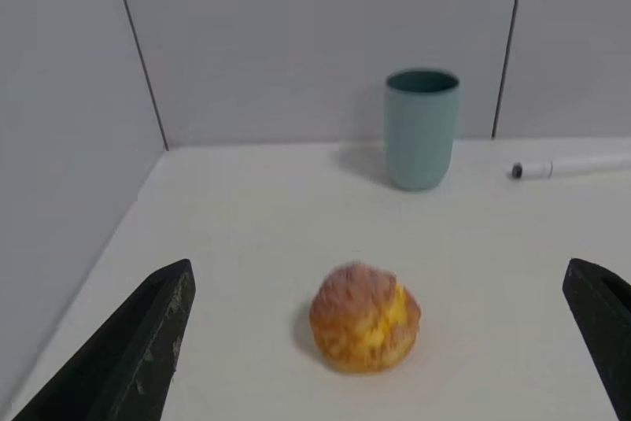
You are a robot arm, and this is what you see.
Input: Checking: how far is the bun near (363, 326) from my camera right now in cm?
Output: 33.3
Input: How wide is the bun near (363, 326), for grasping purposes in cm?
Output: 7.7
